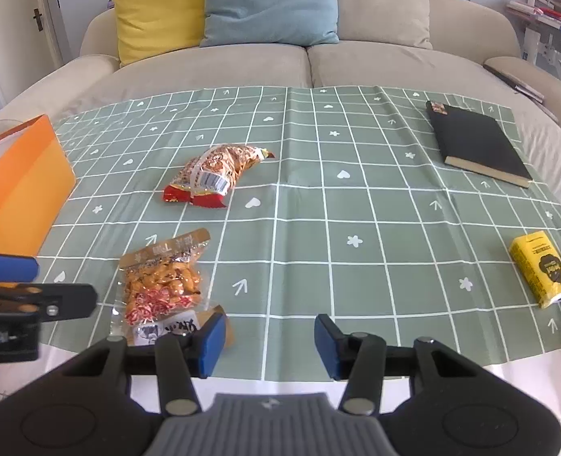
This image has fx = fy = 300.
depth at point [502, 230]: 26.4 centimetres
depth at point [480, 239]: 25.6 centimetres
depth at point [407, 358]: 8.2 centimetres
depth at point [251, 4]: 76.5 centimetres
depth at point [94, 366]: 6.7 centimetres
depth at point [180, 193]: 30.4 centimetres
